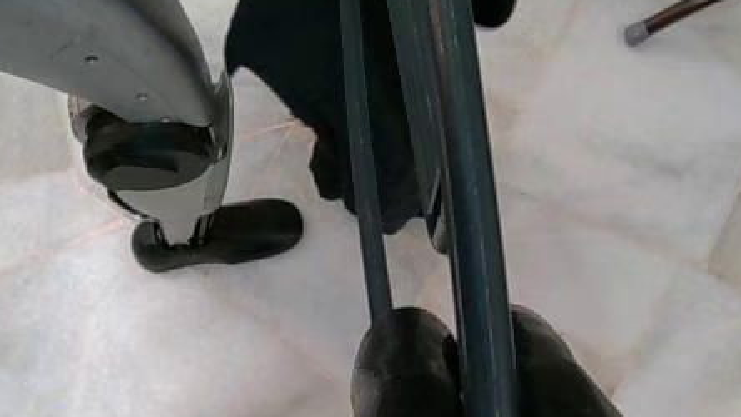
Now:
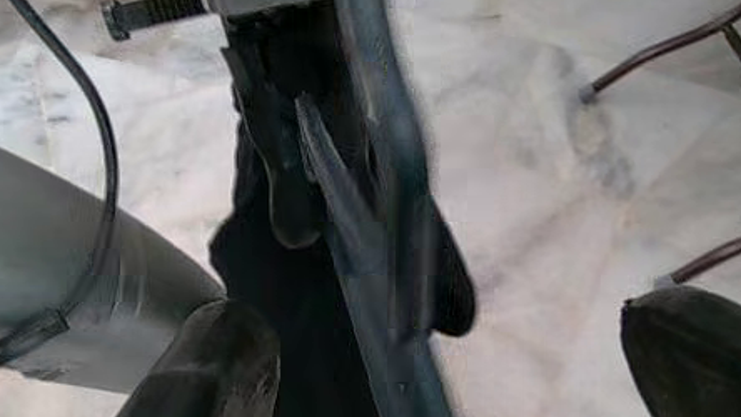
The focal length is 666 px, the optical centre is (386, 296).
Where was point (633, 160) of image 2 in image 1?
out of view
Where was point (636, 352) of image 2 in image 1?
on the gripper
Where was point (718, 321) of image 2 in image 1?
on the gripper
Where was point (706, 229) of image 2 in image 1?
out of view
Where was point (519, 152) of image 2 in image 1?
out of view
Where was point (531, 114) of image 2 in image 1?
out of view
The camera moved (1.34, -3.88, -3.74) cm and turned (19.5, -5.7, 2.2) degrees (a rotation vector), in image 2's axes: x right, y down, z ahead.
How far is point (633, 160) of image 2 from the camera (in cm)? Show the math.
Match in image 1: out of view, so can't triangulate
Depth ≈ 104.9 cm
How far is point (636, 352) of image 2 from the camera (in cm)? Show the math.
Match in image 1: it moves with the camera, so can't triangulate
Depth ≈ 9.9 cm
